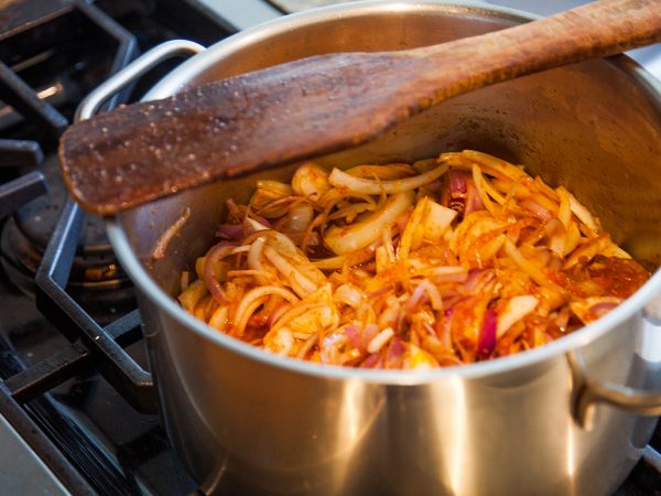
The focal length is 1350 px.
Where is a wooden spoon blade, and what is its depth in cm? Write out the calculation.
Pixel: (228, 130)
Endpoints: (63, 173), (407, 64)
Size in the image = sqrt((407 - 63)**2 + (173 - 64)**2) = 361 px
True size ~ 14.3 cm
Distance from the camera = focal length * true size / size in the image = 1350 * 14.3 / 361 = 53.5 cm
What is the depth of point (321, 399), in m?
0.48
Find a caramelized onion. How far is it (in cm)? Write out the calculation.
Pixel: (385, 184)
Endpoints: (331, 183), (446, 170)
Size in the image = sqrt((446 - 331)**2 + (183 - 170)**2) = 116 px
True size ~ 5.6 cm
Distance from the camera = focal length * true size / size in the image = 1350 * 5.6 / 116 = 65.2 cm
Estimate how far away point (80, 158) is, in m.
0.52
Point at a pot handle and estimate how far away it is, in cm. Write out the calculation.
Pixel: (133, 74)
Endpoints: (74, 117), (188, 40)
Size in the image = sqrt((188 - 74)**2 + (117 - 40)**2) = 138 px
True size ~ 5.8 cm
Distance from the camera = focal length * true size / size in the image = 1350 * 5.8 / 138 = 56.7 cm
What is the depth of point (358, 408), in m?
0.48
